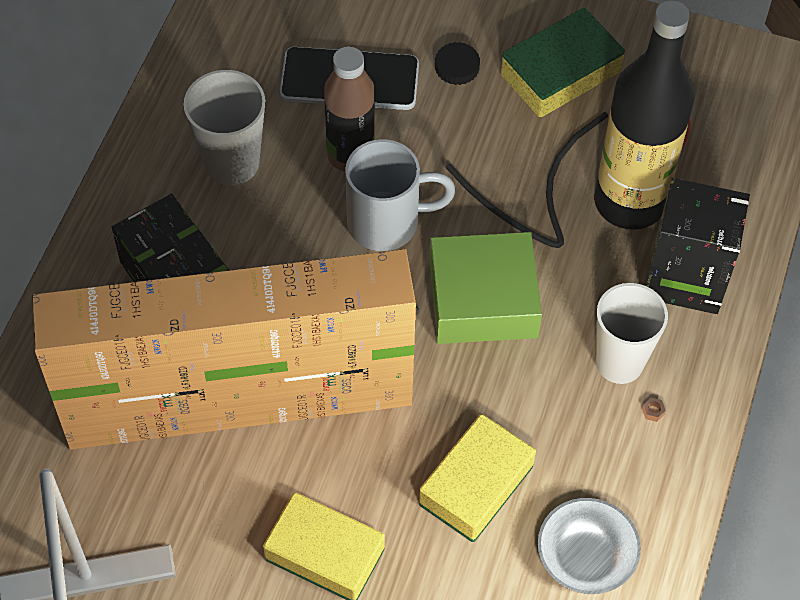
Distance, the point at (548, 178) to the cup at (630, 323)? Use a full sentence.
distance from the point at (548, 178) to the cup at (630, 323) is roughly 0.21 m
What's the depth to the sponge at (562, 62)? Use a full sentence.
The distance between the lens and the sponge at (562, 62) is 1.86 m.
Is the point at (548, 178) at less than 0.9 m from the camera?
No.
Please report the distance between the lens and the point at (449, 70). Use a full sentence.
Judging by eye, the point at (449, 70) is 1.88 m from the camera.
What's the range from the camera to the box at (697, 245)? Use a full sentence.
From the viewpoint of this photo, the box at (697, 245) is 1.65 m away.
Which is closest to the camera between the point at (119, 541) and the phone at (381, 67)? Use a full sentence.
Looking at the point at (119, 541) and the phone at (381, 67), what sits nearer the lens is the point at (119, 541).
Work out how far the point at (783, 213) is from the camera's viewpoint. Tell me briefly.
The depth of the point at (783, 213) is 1.81 m.
